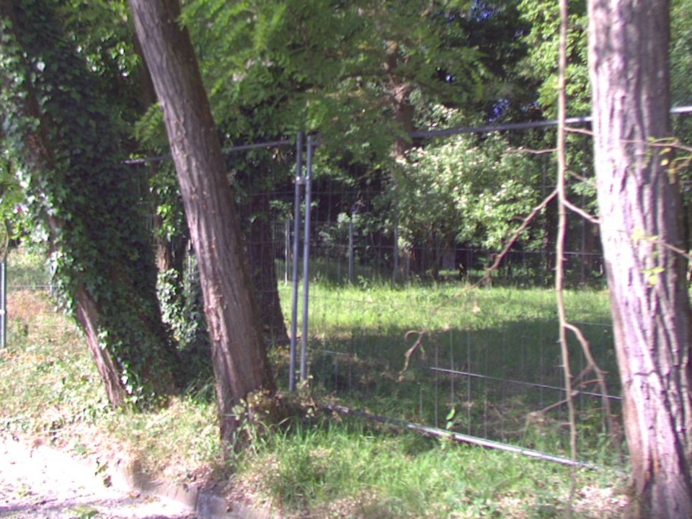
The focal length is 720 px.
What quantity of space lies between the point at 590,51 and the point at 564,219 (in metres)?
22.4

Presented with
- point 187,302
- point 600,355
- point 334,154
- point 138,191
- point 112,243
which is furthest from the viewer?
point 600,355

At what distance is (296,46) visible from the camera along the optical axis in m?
3.56

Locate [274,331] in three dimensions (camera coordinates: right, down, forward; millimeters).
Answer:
(-729, 710, 7258)

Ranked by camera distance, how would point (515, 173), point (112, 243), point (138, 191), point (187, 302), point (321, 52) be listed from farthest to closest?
point (515, 173)
point (187, 302)
point (138, 191)
point (112, 243)
point (321, 52)

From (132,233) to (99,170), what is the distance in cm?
52

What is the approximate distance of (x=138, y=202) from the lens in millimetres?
5340

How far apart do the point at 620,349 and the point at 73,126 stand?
659 cm

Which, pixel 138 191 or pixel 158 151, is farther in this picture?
pixel 158 151

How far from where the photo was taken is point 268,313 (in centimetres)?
739

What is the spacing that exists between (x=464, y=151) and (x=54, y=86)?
57.5 feet

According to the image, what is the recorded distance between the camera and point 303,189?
4.85 m

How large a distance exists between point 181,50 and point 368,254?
54.4m

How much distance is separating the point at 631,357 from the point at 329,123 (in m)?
4.46

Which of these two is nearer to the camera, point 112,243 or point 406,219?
point 112,243

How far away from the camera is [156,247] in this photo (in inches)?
215

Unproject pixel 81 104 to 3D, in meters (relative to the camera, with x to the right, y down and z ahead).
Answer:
(-1.94, -1.11, 5.07)

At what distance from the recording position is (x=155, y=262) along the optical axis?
5402mm

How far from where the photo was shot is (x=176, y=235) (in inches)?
244

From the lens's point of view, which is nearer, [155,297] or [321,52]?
[321,52]

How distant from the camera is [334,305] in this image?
45.6 feet

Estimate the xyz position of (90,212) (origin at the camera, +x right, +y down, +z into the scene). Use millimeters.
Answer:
(-1833, -328, 4971)

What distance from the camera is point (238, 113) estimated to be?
6.49 metres
